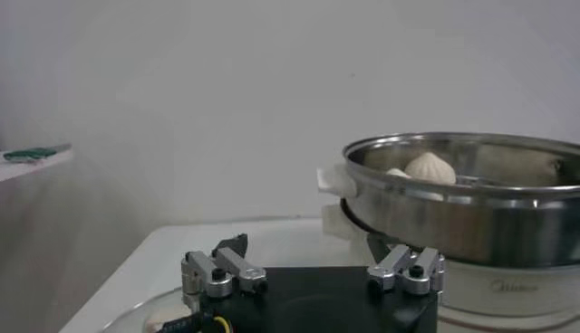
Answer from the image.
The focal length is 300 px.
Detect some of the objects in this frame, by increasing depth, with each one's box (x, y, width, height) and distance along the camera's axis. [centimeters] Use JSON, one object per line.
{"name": "silver metal steamer pot", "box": [343, 133, 237, 135], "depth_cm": 24.4}
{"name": "green object", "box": [3, 147, 55, 16], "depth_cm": 51.4}

